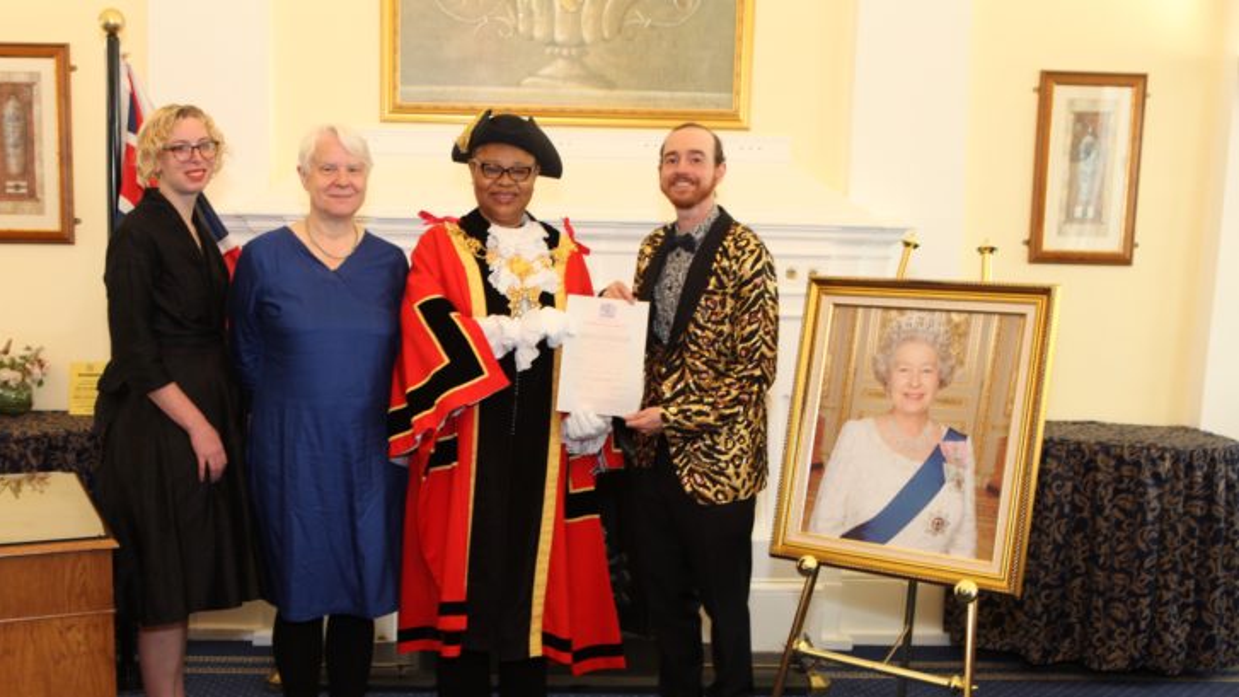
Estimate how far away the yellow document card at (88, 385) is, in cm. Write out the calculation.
Opposite edges: (88, 362), (81, 416)
Real size: about 18.8 cm
Size in pixels = sqrt((88 - 81)^2 + (416 - 362)^2) = 54 px
Focal length: about 1150 px
Depth = focal length * real size / size in pixels = 1150 * 18.8 / 54 = 400.4 cm
